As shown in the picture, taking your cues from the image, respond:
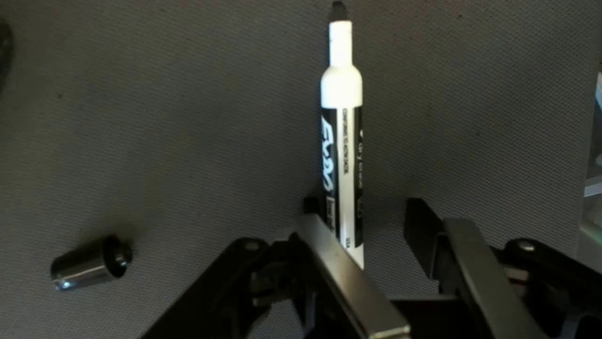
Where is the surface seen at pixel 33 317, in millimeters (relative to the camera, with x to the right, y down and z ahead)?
(-126, 69, 162)

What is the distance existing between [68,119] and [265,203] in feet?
0.291

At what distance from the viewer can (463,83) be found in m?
0.162

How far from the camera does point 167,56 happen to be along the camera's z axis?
0.139 m

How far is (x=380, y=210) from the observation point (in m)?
0.175

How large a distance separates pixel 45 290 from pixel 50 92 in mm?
91

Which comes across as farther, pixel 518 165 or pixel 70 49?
pixel 518 165

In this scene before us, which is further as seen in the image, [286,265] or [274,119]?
[274,119]

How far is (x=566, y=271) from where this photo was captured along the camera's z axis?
0.346ft

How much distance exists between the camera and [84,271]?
0.144m

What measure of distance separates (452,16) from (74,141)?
17.0 centimetres

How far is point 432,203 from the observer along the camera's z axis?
0.178m

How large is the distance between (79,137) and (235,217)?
0.241 feet

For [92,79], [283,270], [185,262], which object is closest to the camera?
[283,270]

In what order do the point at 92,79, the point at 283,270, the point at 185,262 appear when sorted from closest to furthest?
the point at 283,270 < the point at 92,79 < the point at 185,262

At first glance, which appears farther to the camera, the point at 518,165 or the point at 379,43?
the point at 518,165

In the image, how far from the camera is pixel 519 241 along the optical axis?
123mm

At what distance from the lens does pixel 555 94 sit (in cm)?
17.0

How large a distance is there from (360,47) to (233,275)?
107 millimetres

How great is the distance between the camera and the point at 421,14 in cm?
14.9

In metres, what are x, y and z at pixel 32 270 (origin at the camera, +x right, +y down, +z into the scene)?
(-0.121, 0.045, 0.155)

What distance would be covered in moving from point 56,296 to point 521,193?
0.237 meters

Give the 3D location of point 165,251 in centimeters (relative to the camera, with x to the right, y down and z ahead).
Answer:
(-6.5, 3.8, 16.3)
